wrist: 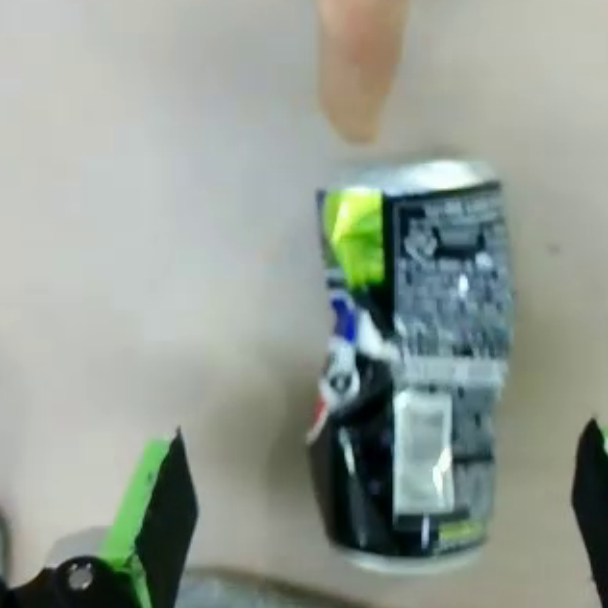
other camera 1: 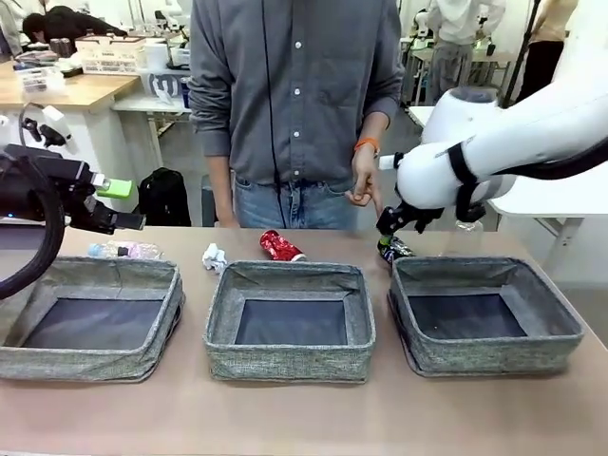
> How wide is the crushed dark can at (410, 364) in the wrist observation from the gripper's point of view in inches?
2.0
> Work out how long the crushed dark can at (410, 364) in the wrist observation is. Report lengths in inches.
4.3
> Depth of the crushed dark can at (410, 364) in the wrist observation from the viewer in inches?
7.3
